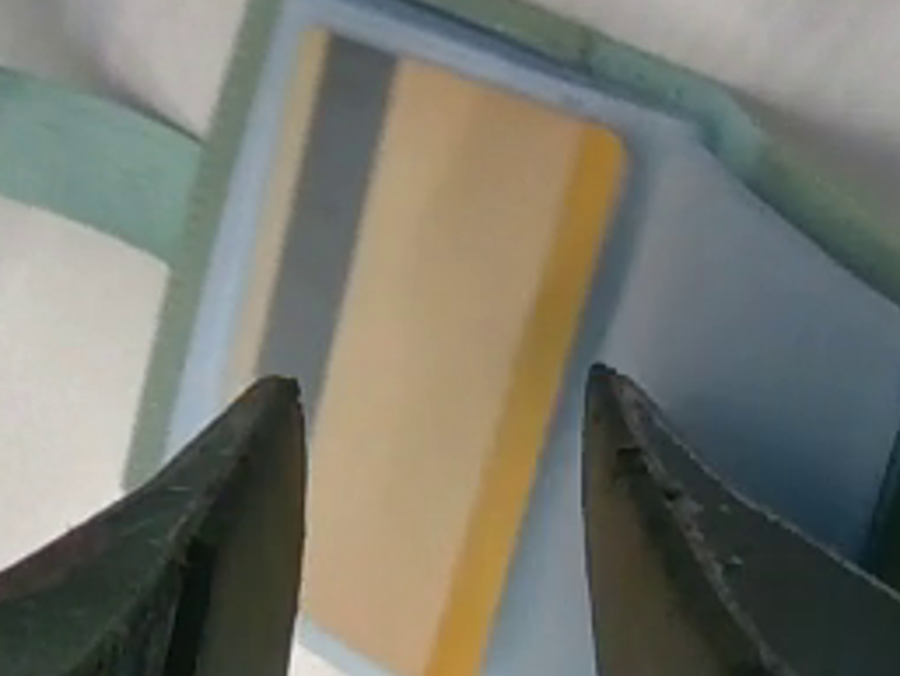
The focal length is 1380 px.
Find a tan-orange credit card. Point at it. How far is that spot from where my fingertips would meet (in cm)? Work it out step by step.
Where the fingertips would meet: pixel (444, 405), depth ≈ 14.9 cm
Tan-orange credit card: pixel (435, 208), depth ≈ 18.9 cm
Forward = object depth - fingertip depth = 18.9 - 14.9 = 4.0 cm
Right of the fingertips ≈ -0.2 cm
Down from the fingertips ≈ -2.1 cm
Total distance = sqrt(forward^2 + right^2 + down^2) = sqrt(4.0^2 + (-0.2)^2 + (-2.1)^2) = 4.5 cm
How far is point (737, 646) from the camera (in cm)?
7.9
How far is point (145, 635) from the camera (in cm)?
8.0
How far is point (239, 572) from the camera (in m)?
0.100
